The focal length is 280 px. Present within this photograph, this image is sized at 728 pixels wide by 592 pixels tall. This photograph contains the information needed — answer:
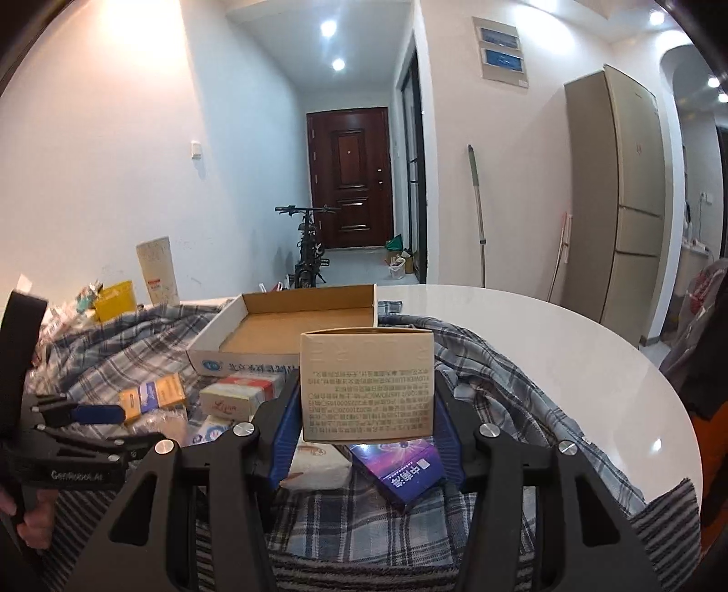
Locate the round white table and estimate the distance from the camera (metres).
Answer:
[569,364], 0.294 metres

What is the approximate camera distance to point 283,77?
2264mm

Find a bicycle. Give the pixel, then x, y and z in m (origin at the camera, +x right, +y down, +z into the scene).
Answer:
(309, 248), at (-0.486, -0.509, 2.500)

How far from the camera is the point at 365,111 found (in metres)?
3.42

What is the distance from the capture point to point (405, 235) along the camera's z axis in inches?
130.99

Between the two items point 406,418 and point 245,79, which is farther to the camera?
point 245,79

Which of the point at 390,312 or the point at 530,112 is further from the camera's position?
the point at 530,112

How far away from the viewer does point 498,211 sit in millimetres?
1418

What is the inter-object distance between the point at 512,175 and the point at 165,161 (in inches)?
70.71

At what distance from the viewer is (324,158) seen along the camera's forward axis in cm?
373.3

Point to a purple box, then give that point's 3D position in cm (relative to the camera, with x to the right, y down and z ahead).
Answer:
(405, 471), at (2.9, 11.4, 16.5)

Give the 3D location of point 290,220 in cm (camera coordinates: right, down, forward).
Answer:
(-79.8, -92.7, 294.9)

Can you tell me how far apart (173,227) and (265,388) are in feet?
3.83

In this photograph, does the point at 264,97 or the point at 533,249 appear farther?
the point at 264,97

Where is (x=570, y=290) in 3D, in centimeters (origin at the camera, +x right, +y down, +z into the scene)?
(137.6, -9.1, 147.5)

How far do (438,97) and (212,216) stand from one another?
142.9 centimetres

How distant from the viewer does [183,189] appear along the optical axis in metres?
1.06

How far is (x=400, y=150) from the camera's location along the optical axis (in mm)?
3078

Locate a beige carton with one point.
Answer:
[367,385]

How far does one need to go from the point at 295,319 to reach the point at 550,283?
177.5 cm

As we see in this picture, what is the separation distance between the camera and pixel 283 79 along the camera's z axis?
2284 mm
